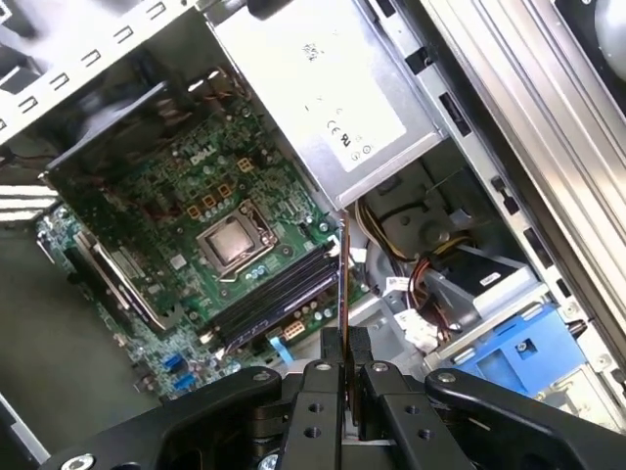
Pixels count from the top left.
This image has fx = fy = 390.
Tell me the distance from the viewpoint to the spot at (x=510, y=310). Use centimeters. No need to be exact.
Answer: 23
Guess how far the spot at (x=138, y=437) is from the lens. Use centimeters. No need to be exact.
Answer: 8
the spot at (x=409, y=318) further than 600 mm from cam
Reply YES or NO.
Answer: NO
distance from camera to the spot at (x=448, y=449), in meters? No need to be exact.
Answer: 0.07
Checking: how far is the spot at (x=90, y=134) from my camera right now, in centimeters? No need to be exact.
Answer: 23
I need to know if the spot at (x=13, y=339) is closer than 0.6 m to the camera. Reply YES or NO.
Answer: YES
